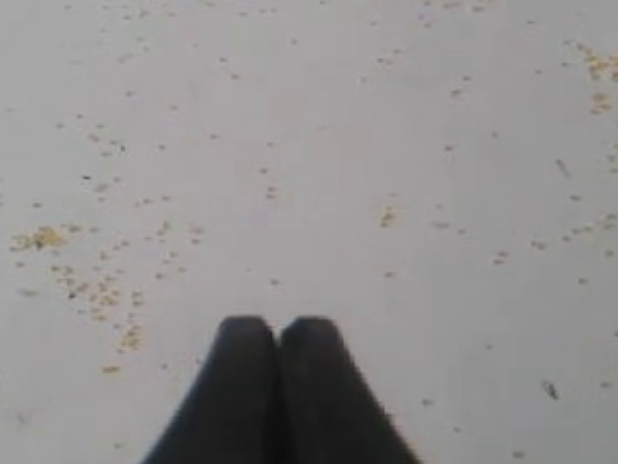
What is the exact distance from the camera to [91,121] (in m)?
0.339

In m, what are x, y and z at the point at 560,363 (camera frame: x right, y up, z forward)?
(0.062, -0.032, 0.274)

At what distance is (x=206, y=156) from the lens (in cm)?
32.6

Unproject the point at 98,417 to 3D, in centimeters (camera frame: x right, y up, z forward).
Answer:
(-5.2, -4.5, 26.7)

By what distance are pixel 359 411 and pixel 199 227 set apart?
214 mm

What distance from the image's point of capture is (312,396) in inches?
3.86

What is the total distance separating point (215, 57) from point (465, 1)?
0.302 ft

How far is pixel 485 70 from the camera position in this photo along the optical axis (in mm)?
350

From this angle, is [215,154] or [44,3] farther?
[44,3]

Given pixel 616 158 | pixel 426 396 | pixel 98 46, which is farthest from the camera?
pixel 98 46

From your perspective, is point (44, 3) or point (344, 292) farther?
point (44, 3)

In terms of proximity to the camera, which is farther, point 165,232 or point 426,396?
point 165,232

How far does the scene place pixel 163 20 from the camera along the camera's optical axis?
372 millimetres

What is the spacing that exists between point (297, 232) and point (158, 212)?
4.1 centimetres

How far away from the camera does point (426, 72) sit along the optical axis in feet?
1.147

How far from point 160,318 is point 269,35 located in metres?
0.123

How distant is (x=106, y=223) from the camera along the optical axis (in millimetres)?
309

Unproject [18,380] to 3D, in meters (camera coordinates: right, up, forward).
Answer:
(-0.074, -0.038, 0.275)

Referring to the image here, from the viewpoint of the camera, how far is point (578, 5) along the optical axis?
1.215ft

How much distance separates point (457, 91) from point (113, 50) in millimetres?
119

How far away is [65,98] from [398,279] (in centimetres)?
13.1

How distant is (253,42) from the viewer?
36.2 cm

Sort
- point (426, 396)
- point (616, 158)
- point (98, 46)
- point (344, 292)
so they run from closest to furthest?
point (426, 396) → point (344, 292) → point (616, 158) → point (98, 46)
